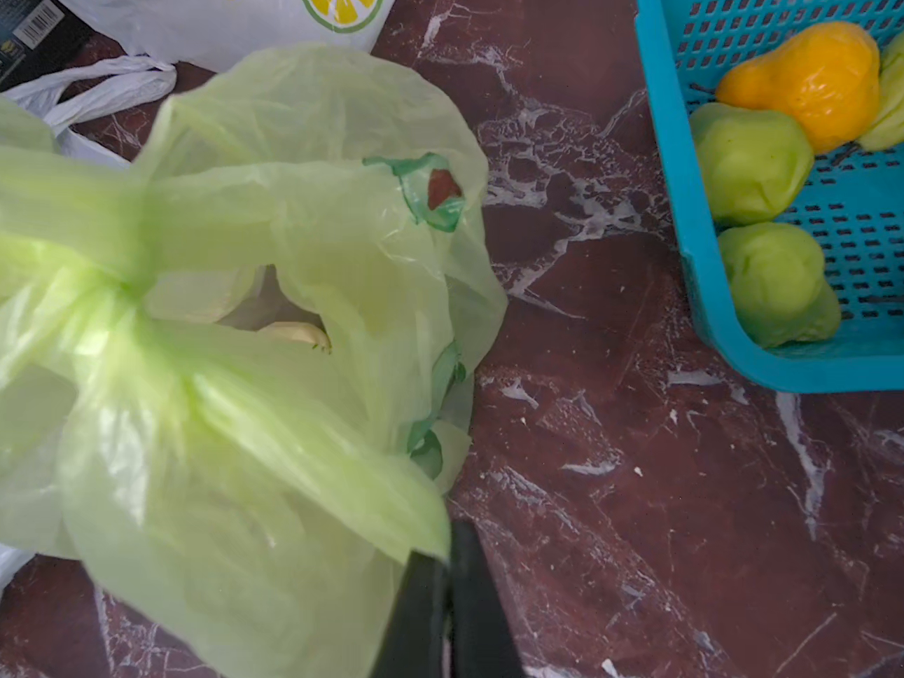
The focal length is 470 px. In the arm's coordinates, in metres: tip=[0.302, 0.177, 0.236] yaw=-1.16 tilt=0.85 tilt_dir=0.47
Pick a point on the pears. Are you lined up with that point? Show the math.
Pears: pixel (749, 162)
Going straight down, the gripper lands at: (470, 500)
Offset right in the picture ≈ 0.170 m
Offset up in the picture ≈ 0.176 m
Picture right, in the arm's axes = (cos(yaw), sin(yaw)) = (cos(-1.16), sin(-1.16)) = (0.399, -0.917)
Picture up, in the arm's axes = (-sin(yaw), cos(yaw)) = (0.917, 0.399)
Move = offset right * picture right + offset up * picture up = 0.170 * (0.399, -0.917) + 0.176 * (0.917, 0.399) = (0.229, -0.086) m
Target = tip + move = (0.302, 0.177) + (0.229, -0.086) = (0.531, 0.091) m
Length of the move = sqrt(0.229^2 + (-0.086)^2) = 0.245 m
Lined up (within 0.02 m)? 0.245 >= 0.02, so no
